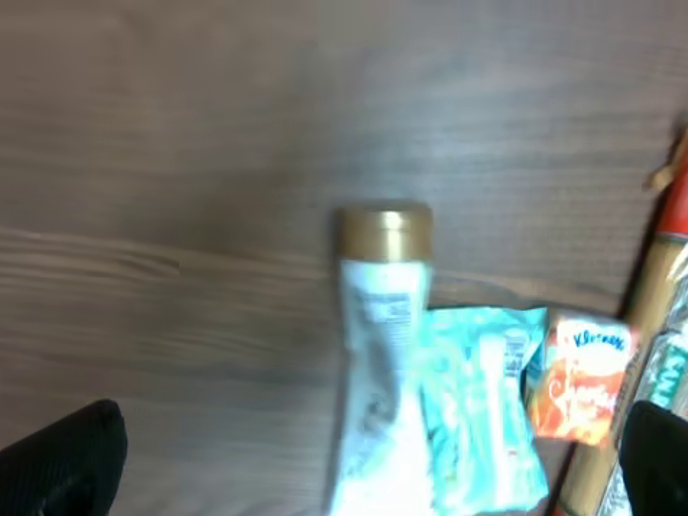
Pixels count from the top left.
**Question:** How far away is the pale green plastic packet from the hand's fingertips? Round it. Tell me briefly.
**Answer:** Roughly 0.18 m.

